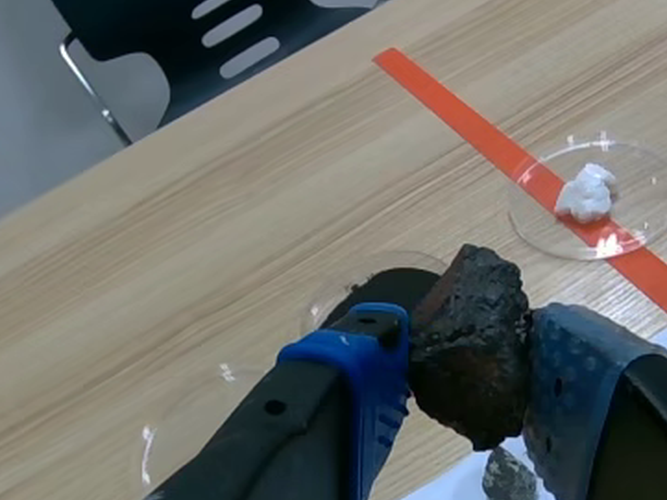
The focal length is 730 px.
distance from camera to the dark rock at pixel (472, 325) ... 13.0 cm
the dark rock at pixel (472, 325) tip-to-tip length ... 3.7 cm
width of the dark rock at pixel (472, 325) ... 2.1 cm
